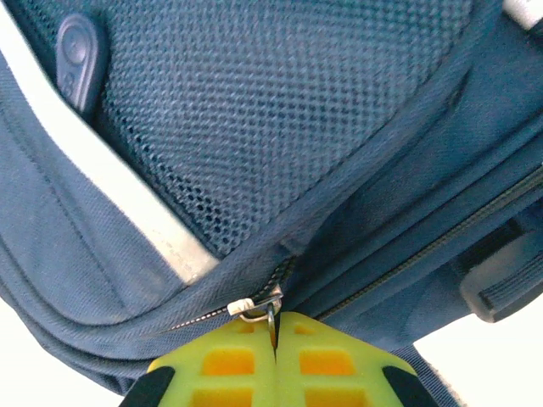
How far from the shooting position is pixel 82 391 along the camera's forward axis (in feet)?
0.82

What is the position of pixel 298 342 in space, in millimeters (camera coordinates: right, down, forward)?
(6, 30, 73)

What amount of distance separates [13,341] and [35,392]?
0.04 metres

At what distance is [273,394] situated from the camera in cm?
5.4

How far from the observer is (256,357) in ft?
0.22

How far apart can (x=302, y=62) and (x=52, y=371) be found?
0.30 m

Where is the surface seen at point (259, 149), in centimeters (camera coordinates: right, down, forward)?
(-0.4, -1.7, 10.0)

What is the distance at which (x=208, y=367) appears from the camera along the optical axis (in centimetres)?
6.8

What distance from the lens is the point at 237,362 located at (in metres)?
0.07

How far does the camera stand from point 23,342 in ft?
0.87

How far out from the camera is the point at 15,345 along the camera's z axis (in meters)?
0.27

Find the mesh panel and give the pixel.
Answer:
(280, 127)

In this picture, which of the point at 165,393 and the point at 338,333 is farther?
the point at 338,333

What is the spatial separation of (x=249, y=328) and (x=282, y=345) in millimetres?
11

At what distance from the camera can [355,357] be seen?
6.7cm

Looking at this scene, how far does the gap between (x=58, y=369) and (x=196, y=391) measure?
269 millimetres
